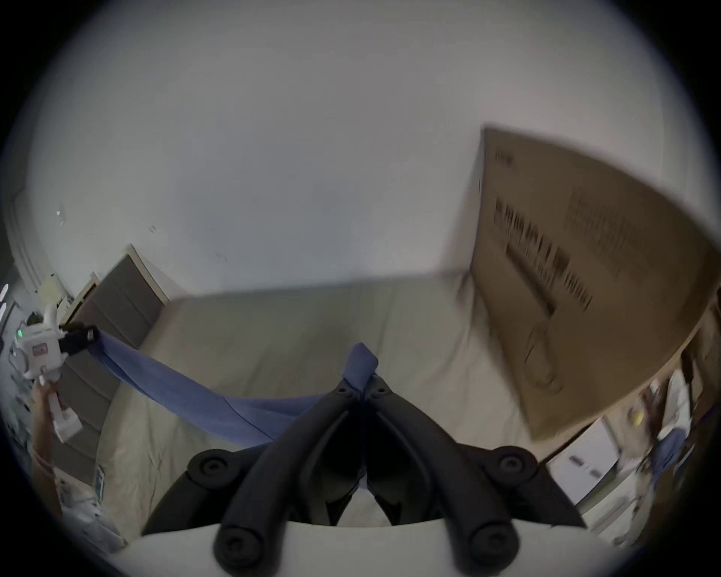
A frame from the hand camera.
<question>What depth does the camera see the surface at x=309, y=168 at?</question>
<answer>About 51.2 centimetres.</answer>
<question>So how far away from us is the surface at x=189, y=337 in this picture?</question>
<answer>About 58.8 centimetres.</answer>
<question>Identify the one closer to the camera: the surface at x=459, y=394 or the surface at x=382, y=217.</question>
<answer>The surface at x=459, y=394.</answer>
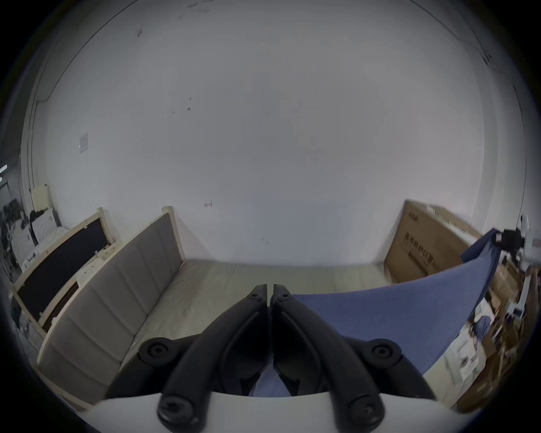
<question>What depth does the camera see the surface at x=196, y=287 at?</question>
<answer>About 79.3 centimetres.</answer>
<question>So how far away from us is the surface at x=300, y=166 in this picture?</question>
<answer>About 77.9 centimetres.</answer>
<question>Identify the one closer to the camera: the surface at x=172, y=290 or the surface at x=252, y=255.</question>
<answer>The surface at x=172, y=290.</answer>
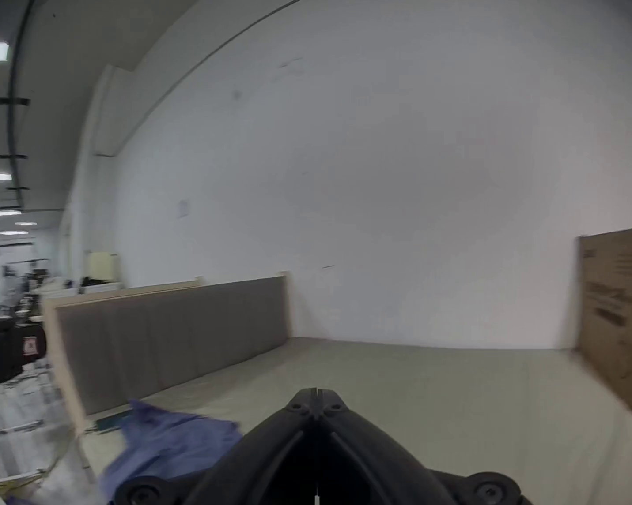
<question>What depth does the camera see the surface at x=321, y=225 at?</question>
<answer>About 135.7 centimetres.</answer>
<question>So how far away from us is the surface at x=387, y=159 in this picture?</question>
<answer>About 117.2 centimetres.</answer>
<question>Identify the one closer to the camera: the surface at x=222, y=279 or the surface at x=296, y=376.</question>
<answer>The surface at x=296, y=376.</answer>
